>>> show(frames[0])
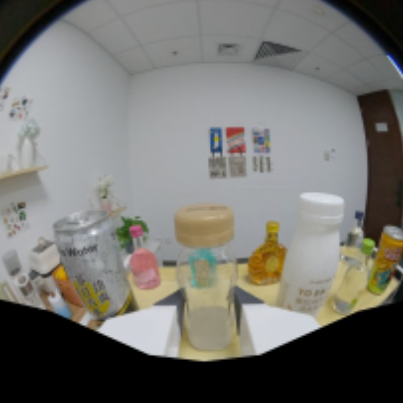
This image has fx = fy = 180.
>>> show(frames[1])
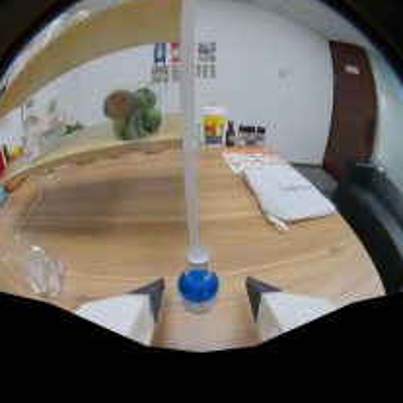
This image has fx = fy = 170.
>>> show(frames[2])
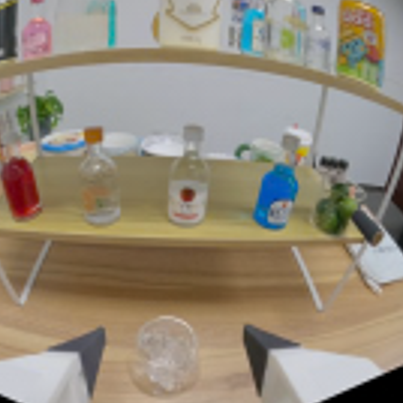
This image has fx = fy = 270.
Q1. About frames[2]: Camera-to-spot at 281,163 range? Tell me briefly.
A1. 0.26 metres, roughly.

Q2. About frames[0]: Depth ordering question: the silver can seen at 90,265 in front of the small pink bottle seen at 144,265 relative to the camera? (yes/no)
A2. yes

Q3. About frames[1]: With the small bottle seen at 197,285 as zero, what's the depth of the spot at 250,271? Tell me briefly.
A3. Around 0.08 metres, I think.

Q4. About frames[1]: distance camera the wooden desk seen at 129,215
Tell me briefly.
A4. That's 0.30 metres.

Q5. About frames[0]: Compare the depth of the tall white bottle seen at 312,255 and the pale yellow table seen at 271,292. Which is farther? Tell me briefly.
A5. The farther one is the pale yellow table.

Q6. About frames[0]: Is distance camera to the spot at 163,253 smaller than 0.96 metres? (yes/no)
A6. no

